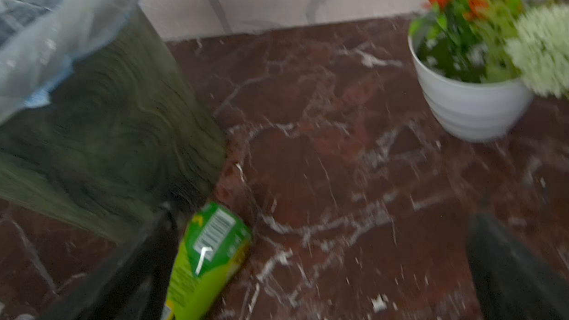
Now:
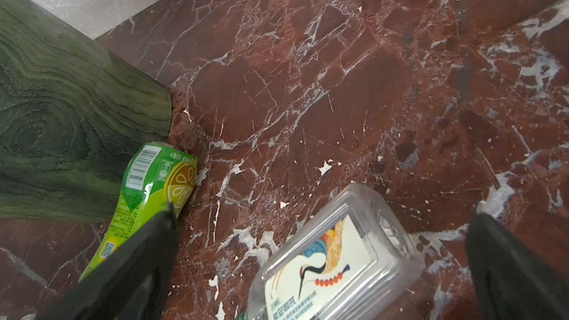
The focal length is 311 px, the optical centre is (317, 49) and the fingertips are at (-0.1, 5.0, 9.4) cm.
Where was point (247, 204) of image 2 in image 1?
[289, 304]
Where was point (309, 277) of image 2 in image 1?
out of view
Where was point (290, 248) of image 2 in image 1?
out of view
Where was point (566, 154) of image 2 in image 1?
out of view
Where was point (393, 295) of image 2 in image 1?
out of view
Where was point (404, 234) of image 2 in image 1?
out of view
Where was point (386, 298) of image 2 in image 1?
out of view
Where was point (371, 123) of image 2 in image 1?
[435, 277]
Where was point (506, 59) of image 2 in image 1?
out of view
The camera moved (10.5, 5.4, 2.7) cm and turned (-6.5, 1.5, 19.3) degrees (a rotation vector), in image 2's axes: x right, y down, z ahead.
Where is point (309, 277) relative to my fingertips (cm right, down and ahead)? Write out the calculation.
In image 1: out of view, so can't triangulate
Estimated depth ≈ 18.5 cm
Right of the camera ≈ -0.5 cm
Down from the camera ≈ 12.7 cm
From the fingertips = (right, down, depth) - fingertips = (-0.5, 12.7, 18.5) - (-0.1, 5.0, 9.4) = (-0.4, 7.7, 9.1) cm
Is that point where the fingertips would close? no
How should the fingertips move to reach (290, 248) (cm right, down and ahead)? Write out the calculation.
In image 1: out of view, so can't triangulate
Estimated depth ≈ 20.2 cm
Right of the camera ≈ -1.7 cm
Down from the camera ≈ 12.1 cm
From the fingertips = (right, down, depth) - fingertips = (-1.7, 12.1, 20.2) - (-0.1, 5.0, 9.4) = (-1.6, 7.1, 10.8) cm
Is that point where the fingertips would close? no
